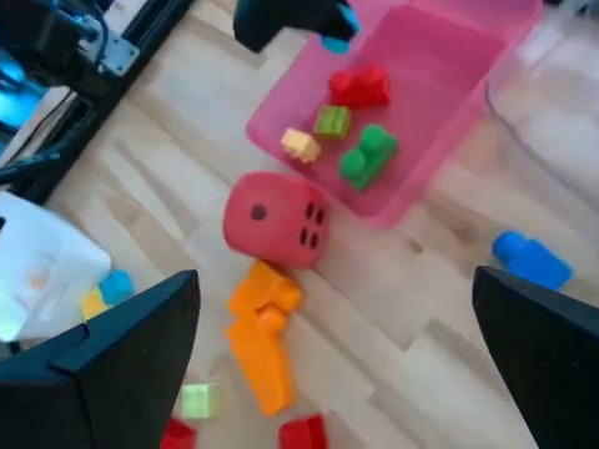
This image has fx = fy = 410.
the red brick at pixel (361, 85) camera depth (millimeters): 431
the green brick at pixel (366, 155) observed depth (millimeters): 411
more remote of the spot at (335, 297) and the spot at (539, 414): spot at (335, 297)
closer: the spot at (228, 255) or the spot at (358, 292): spot at (358, 292)
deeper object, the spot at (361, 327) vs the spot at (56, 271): spot at (56, 271)
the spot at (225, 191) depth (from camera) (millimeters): 510
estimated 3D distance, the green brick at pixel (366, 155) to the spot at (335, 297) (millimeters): 148
